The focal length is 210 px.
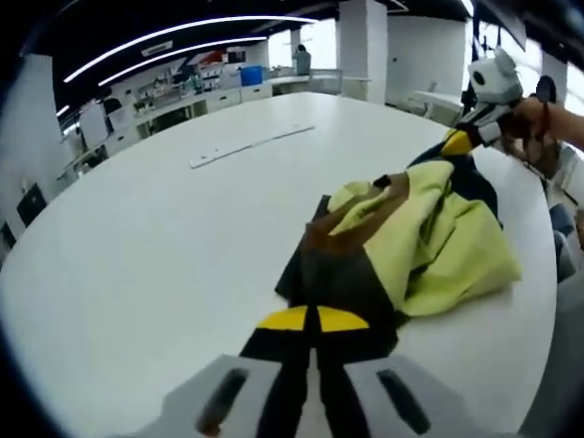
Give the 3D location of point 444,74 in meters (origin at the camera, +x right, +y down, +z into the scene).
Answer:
(3.180, -3.147, 2.785)

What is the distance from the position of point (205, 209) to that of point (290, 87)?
323.0cm

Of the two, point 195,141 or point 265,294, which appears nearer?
point 265,294

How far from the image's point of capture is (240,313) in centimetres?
15.2

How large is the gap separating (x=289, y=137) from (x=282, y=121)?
146mm

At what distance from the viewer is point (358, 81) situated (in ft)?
10.08

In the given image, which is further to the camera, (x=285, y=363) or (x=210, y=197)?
(x=210, y=197)

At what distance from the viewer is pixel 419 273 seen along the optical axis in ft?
0.45

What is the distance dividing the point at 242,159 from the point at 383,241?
0.31 meters

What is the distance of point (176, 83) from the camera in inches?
171.57

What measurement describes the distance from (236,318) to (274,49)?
732.0 centimetres

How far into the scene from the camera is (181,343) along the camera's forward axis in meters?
0.13

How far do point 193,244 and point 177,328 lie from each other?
0.10 metres

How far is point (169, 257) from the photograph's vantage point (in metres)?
0.20

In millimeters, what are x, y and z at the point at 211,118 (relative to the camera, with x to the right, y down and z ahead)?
(-332, -402, 736)

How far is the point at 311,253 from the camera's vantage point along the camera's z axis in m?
0.15

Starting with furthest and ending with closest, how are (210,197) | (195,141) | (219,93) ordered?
(219,93), (195,141), (210,197)

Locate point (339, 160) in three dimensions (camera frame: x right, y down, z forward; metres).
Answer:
(0.079, -0.098, 0.334)

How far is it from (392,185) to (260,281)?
153mm

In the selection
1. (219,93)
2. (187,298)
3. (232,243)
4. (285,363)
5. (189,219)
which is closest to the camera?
(285,363)

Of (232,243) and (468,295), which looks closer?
(468,295)

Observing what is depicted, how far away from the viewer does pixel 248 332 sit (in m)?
0.14

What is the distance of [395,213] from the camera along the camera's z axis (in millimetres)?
155
